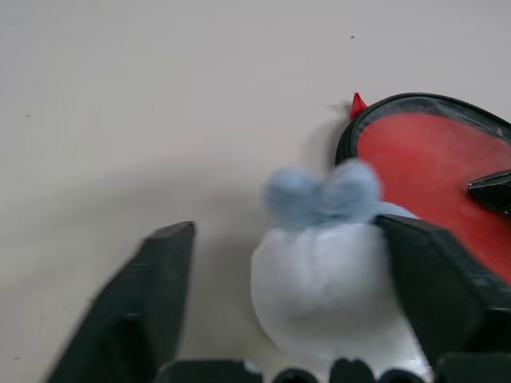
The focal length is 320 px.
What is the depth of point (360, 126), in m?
0.20
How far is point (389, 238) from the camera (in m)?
0.09
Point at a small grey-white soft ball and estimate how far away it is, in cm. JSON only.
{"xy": [326, 279], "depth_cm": 8.9}
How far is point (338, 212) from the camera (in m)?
0.10
